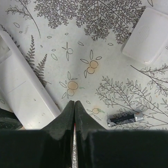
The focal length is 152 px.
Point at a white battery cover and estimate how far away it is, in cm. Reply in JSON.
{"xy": [149, 35], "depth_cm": 14.9}
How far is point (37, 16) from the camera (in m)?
0.173
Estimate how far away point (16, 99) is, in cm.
19.0
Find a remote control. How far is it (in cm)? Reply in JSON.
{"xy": [17, 82], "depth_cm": 18.2}
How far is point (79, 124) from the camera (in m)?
0.087
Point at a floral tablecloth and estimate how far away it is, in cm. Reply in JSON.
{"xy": [108, 14], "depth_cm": 15.6}
